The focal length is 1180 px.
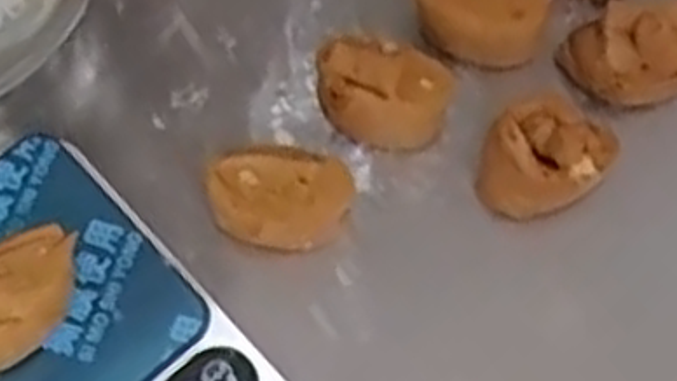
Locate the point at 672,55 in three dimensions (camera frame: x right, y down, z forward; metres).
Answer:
(0.154, -0.062, 0.538)

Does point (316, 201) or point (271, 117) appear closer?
point (316, 201)

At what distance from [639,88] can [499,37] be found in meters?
0.07

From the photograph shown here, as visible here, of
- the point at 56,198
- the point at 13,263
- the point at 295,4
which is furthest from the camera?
the point at 295,4

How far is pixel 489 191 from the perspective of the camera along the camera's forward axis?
0.55m

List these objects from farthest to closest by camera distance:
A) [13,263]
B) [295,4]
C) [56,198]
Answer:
[295,4] > [56,198] > [13,263]

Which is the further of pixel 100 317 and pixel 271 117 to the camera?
pixel 271 117

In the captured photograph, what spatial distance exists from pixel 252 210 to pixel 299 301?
0.05 meters

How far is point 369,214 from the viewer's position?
0.55m

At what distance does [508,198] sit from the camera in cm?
54.0

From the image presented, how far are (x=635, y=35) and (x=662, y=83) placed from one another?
28 mm

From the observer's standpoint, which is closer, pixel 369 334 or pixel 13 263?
pixel 13 263

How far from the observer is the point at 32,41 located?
1.958 feet

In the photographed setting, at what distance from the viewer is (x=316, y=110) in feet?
1.88

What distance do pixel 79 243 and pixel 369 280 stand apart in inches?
5.17

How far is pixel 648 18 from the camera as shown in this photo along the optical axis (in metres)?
0.53

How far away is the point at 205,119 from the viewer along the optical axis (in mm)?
573

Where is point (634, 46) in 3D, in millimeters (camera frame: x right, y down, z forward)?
(136, -66, 537)

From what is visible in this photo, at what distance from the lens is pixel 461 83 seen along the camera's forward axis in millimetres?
572

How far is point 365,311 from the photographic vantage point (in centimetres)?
54.2

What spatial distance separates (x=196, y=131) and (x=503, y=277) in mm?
163

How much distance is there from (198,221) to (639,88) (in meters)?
0.21

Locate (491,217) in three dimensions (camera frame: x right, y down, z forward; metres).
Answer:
(0.073, 0.013, 0.563)
